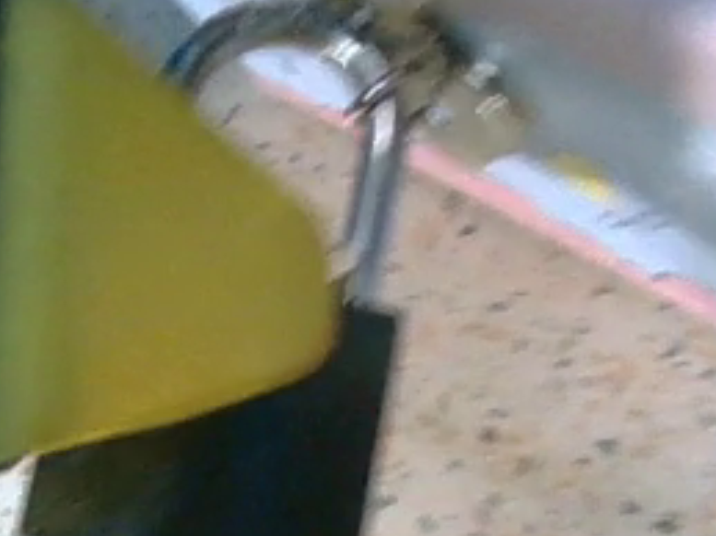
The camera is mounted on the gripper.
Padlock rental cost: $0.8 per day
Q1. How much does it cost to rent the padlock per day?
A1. Renting the padlock costs $0.8 per day.

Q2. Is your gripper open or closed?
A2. I can't tell from this photo, because my gripper's fingers aren't clearly visible.

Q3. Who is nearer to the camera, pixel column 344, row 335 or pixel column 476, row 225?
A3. Pixel column 344, row 335.

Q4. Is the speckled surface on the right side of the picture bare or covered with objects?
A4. The speckled surface on the right is mostly bare.

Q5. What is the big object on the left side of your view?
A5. It is a smooth yellow object with a rounded edge, though I can't tell exactly what it is.

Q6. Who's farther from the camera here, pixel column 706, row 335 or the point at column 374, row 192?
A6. Pixel column 706, row 335.

